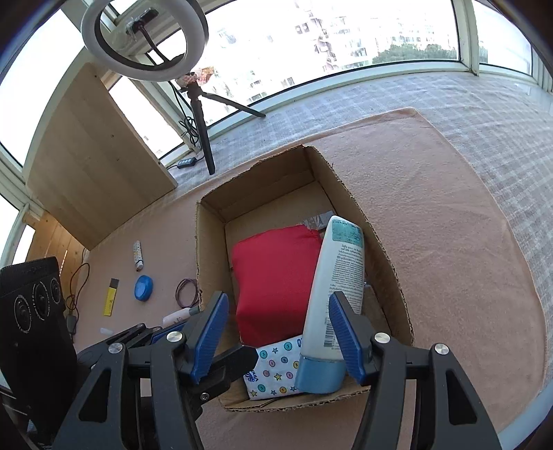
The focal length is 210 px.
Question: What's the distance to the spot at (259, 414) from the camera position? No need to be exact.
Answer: 179 millimetres or so.

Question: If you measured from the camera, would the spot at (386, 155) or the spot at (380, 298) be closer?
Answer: It's the spot at (380, 298).

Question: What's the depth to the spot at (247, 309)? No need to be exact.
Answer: The camera is 184 millimetres from the spot at (247, 309).

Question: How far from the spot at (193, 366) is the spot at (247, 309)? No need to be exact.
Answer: They're about 120 millimetres apart.

